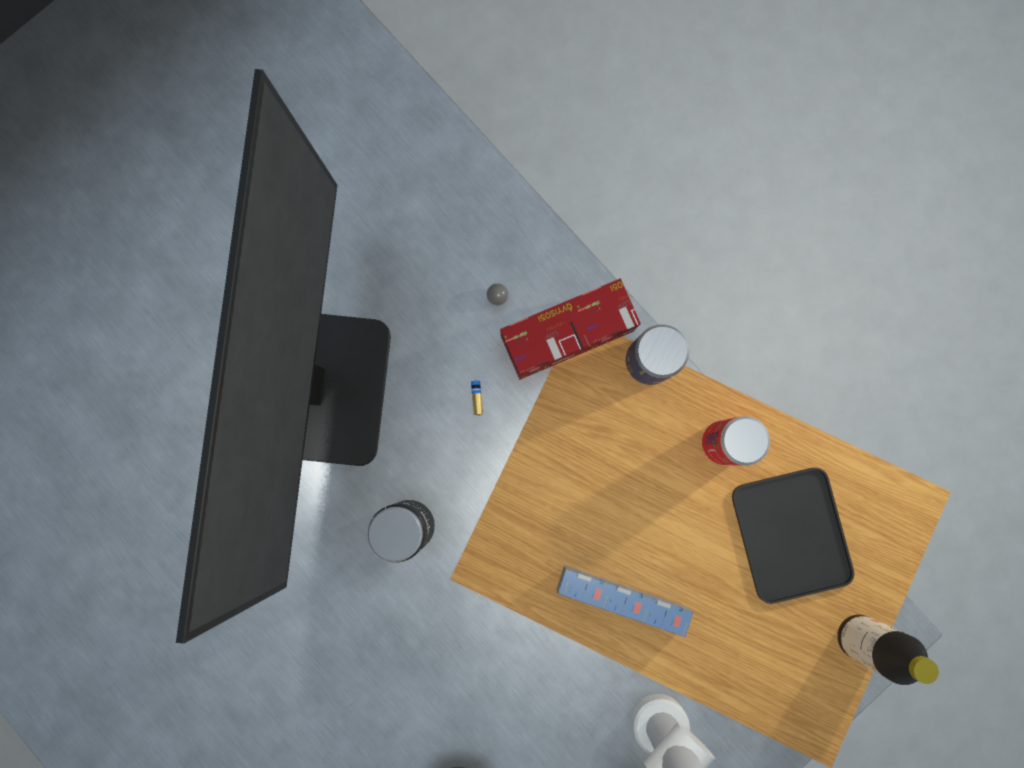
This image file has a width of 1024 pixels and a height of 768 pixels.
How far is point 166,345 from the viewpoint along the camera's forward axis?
4.090ft

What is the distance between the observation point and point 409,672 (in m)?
1.200

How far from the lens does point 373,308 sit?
4.101 feet

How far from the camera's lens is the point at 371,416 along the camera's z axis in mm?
1225

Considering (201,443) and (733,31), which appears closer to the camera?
(201,443)

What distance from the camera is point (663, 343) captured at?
3.707ft

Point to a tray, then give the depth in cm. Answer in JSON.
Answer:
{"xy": [792, 535], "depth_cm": 121.0}

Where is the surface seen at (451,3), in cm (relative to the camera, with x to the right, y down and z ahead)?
(-15.2, -95.3, 207.6)

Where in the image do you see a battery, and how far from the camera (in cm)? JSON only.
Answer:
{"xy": [476, 397], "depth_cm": 122.2}

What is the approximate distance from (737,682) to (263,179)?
0.930m

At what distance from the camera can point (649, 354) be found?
3.703ft

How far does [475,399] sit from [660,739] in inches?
20.60

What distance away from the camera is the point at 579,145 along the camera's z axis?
2.040 m

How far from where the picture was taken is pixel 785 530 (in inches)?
47.69

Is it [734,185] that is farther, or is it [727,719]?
[734,185]

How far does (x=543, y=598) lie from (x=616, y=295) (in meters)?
0.451

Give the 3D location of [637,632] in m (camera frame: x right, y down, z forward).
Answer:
(0.182, 0.361, 1.202)

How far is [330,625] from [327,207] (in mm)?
597
